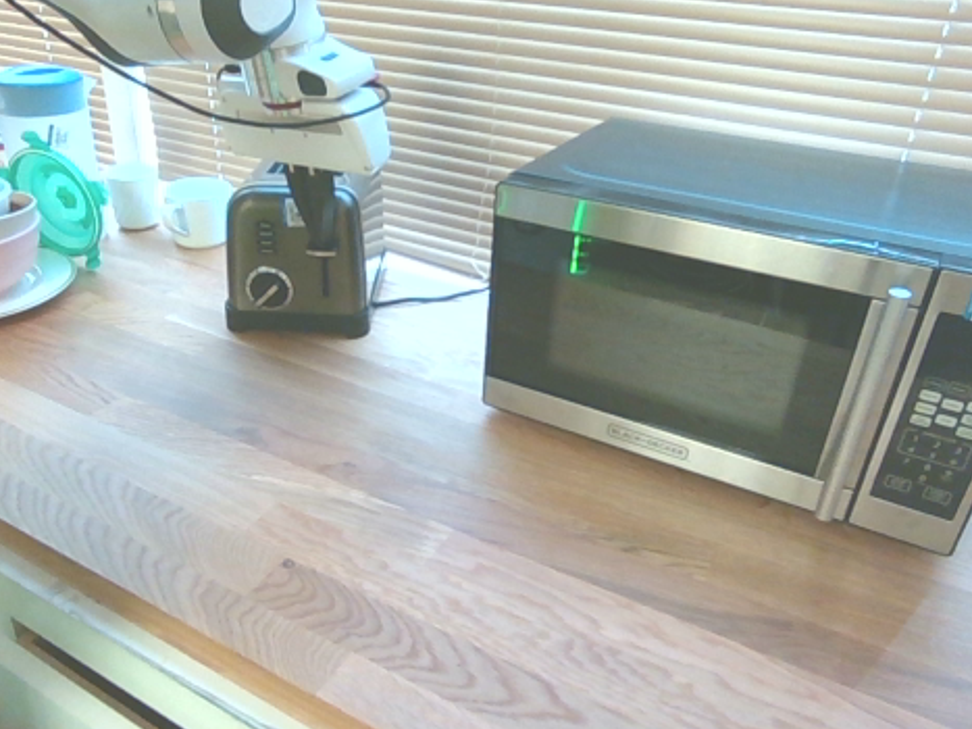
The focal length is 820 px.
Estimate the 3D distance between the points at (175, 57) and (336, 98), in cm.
14.1
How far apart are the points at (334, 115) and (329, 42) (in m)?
0.07
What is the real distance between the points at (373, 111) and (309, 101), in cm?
6.1
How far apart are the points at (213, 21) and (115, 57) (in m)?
0.13
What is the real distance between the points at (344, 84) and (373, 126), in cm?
4.8
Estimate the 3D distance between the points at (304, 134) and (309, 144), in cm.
1.1
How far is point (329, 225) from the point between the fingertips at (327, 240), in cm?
2.5
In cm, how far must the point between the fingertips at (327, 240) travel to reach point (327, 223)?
2.9
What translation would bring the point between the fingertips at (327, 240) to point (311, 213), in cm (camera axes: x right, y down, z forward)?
-1.5, -2.5, -2.7
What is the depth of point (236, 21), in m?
0.65
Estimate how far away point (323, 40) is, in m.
0.77
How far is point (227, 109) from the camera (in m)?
0.85
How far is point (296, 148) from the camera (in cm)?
82.9
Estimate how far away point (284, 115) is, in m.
0.82
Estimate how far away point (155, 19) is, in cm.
66.6
